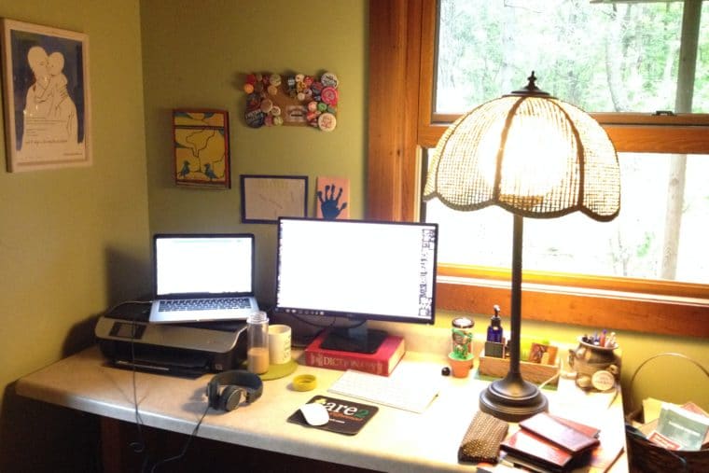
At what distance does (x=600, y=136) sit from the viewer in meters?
1.49

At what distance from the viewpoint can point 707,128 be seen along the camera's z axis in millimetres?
1729

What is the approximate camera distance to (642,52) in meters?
1.80

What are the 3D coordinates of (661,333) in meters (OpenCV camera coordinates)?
(0.85, 0.27, 1.80)

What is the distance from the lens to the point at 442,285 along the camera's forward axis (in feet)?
6.49

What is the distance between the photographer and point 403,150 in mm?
1981

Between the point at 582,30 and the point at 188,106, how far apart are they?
1.24m

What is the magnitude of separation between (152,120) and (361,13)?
2.62ft

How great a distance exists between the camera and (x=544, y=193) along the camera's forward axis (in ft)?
4.61

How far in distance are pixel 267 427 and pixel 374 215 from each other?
76cm

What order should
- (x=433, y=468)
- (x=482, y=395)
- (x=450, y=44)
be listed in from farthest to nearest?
(x=450, y=44), (x=482, y=395), (x=433, y=468)

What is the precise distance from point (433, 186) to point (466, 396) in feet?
1.85

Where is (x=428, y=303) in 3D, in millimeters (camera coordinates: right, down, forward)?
(208, 189, 1827)

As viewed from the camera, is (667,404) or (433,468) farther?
(667,404)

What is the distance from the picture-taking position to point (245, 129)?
6.93ft

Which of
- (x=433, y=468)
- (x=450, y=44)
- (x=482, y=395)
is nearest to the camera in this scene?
(x=433, y=468)

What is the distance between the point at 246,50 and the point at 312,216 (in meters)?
0.57

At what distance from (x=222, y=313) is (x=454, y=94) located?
954mm

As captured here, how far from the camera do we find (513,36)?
1890mm

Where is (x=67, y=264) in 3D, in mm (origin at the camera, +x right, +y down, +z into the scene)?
(-844, 82, 1914)

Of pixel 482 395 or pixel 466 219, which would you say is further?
pixel 466 219

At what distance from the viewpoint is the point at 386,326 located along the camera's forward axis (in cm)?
204
